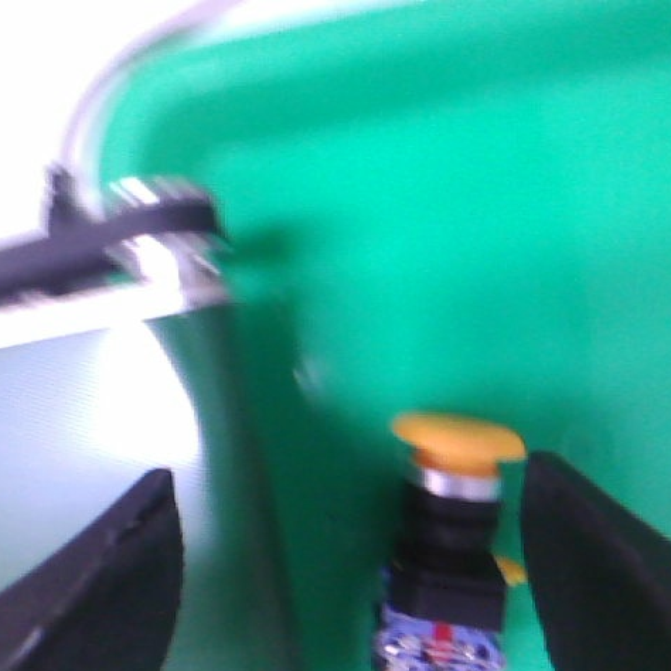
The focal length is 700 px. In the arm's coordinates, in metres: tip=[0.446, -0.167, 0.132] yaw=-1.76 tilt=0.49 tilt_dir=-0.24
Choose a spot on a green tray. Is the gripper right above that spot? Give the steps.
Green tray: at (515, 213)
Where the gripper would land: (350, 465)
Offset right in the image ≈ 0.057 m
Offset up in the image ≈ 0.082 m
Image right, in the arm's axes = (cos(yaw), sin(yaw)) = (cos(-1.76), sin(-1.76)) = (-0.188, -0.982)
Image up, in the arm's axes = (-sin(yaw), cos(yaw)) = (0.982, -0.188)
Move = offset right * image right + offset up * image up = 0.057 * (-0.188, -0.982) + 0.082 * (0.982, -0.188) = (0.070, -0.071) m
Target = tip + move = (0.446, -0.167) + (0.070, -0.071) = (0.516, -0.238) m
Distance to move = sqrt(0.070^2 + (-0.071)^2) = 0.100 m
Lined up (within 0.02 m)? 0.100 >= 0.02, so no
